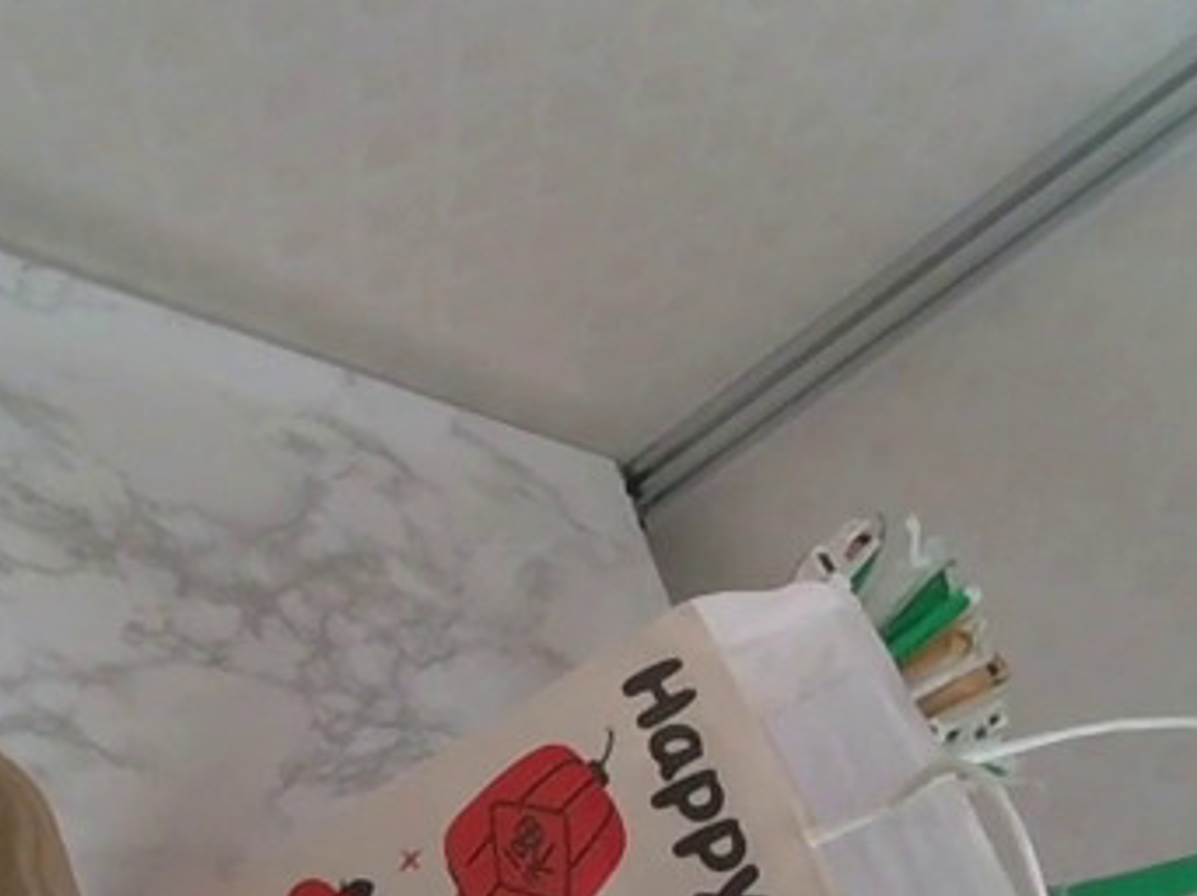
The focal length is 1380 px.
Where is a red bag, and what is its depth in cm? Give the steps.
Location: (533, 841)
Edges: (483, 792), (597, 895)
Apparent size = sqrt((597 - 483)^2 + (895 - 792)^2) = 154 px
Actual size: about 4.3 cm
Depth = focal length * actual size / apparent size = 1380 * 4.3 / 154 = 38.5 cm
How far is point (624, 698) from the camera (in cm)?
35.0
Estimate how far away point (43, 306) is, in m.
0.630
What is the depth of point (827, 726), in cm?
41.7
